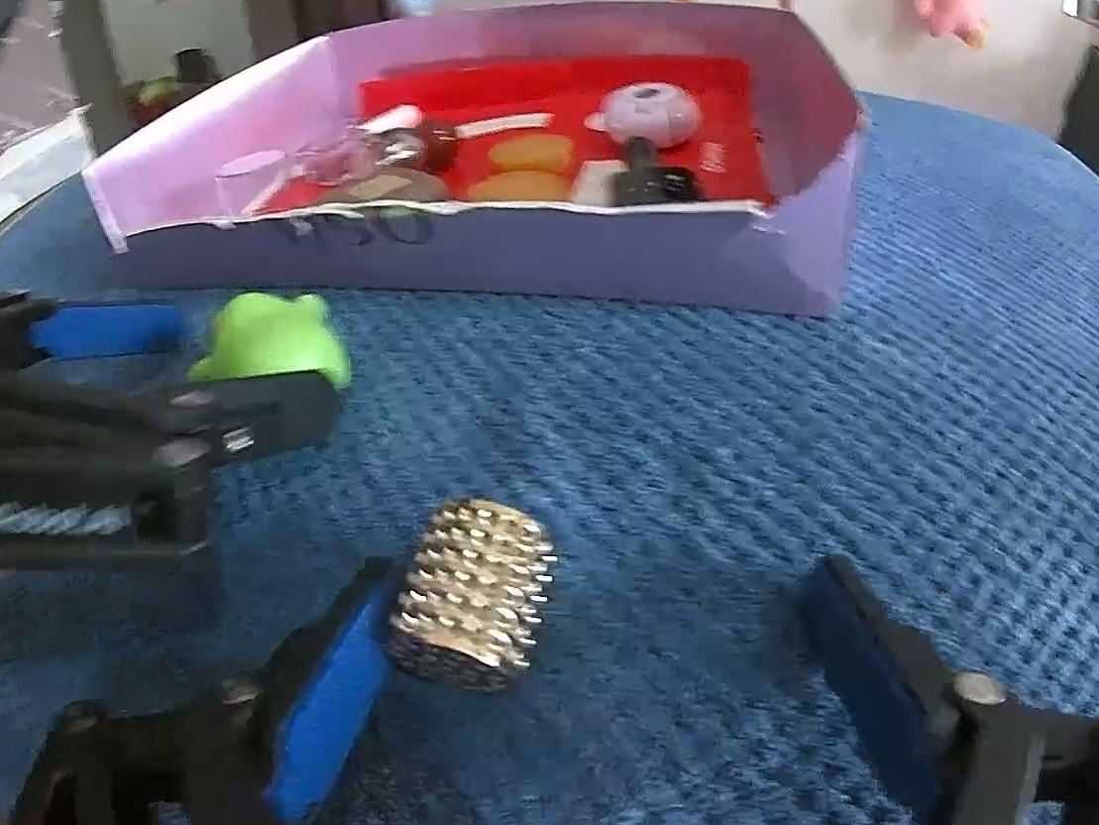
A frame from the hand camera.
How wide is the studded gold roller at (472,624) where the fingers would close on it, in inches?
About 1.0 inches.
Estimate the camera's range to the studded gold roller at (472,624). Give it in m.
About 0.097 meters.
